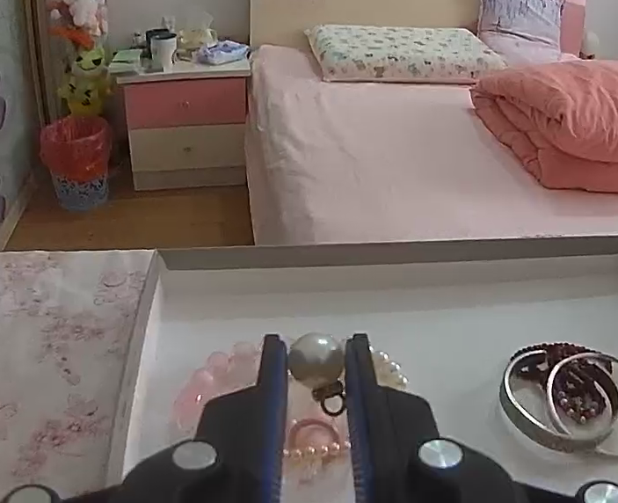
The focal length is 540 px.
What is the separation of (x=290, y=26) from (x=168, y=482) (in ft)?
6.806

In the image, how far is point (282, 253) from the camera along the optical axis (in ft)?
1.038

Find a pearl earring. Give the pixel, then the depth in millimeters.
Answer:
(316, 357), 125 millimeters

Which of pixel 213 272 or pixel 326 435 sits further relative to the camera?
pixel 213 272

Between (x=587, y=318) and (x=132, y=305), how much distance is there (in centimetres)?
28.5

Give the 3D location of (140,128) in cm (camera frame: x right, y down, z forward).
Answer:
(-59.8, -42.8, 181.2)

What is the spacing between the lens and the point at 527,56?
1847mm

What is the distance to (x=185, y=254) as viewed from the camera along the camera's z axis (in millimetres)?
309

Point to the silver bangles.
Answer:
[582,411]

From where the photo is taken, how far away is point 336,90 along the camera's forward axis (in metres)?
1.598

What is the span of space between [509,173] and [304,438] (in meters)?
1.115

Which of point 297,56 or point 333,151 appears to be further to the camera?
point 297,56

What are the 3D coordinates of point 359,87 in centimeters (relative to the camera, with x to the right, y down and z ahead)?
(15.7, -51.4, 163.9)

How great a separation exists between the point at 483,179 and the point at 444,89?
636mm

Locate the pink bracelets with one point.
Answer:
[206, 395]

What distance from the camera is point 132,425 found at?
220mm

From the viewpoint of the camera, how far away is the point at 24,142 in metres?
1.821

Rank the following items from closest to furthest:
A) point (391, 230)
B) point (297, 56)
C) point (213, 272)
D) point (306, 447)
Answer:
point (306, 447) → point (213, 272) → point (391, 230) → point (297, 56)

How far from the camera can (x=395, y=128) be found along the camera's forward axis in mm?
1374

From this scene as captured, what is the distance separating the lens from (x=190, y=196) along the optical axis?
1.919 m
